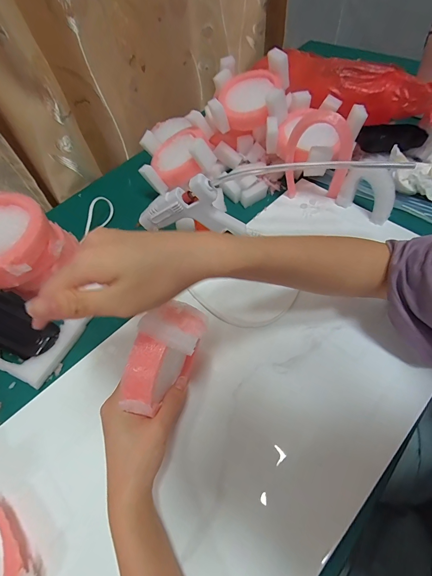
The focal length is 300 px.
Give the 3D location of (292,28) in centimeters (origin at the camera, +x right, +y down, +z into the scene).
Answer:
(27.8, -94.8, 109.8)

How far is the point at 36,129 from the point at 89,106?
13.2cm

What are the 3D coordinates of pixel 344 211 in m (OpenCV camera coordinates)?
(0.189, -0.113, 0.440)

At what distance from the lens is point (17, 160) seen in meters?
0.470

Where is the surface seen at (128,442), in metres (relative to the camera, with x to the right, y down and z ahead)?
(-0.071, 0.125, 0.242)

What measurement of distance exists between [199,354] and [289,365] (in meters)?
0.101

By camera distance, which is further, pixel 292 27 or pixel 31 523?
pixel 292 27

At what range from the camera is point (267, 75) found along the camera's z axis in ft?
1.495

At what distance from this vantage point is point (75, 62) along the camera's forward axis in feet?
1.583

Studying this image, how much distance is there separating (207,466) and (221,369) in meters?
0.093

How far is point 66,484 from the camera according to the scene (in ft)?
0.934

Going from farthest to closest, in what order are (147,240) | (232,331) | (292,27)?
(292,27), (232,331), (147,240)

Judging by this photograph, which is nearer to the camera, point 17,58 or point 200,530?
point 200,530

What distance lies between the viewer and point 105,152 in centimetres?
61.9

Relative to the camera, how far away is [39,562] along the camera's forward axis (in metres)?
0.253

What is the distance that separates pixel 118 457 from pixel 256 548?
141 millimetres

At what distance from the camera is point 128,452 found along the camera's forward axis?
0.239 metres

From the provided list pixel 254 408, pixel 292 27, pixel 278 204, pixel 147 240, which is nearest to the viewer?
pixel 147 240

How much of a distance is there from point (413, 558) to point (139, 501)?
0.331 meters

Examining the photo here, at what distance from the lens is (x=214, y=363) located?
0.335 meters

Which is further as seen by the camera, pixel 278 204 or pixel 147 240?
pixel 278 204

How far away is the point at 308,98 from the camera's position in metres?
0.449

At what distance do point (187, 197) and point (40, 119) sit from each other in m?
0.270
